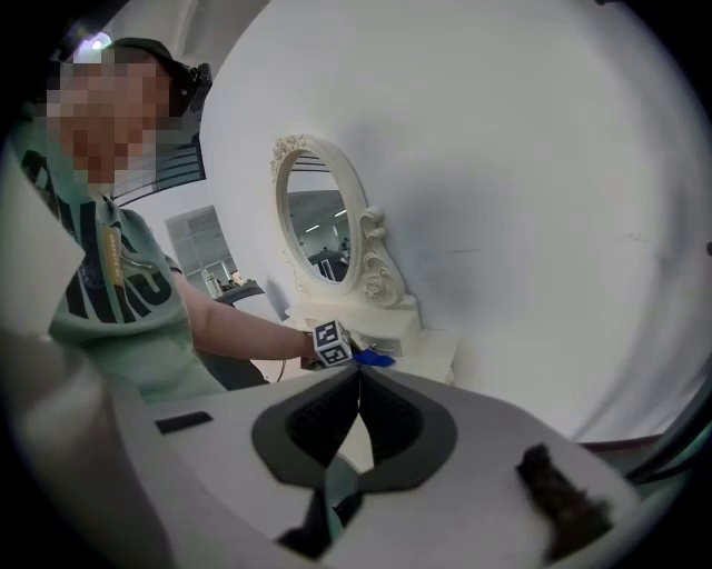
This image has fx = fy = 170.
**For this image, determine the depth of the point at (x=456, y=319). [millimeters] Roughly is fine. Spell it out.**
four hundred sixty-seven millimetres

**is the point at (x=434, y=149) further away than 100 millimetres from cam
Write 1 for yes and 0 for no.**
1

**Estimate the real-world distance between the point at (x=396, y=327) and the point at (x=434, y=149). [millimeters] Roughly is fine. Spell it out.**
four hundred seventy-two millimetres

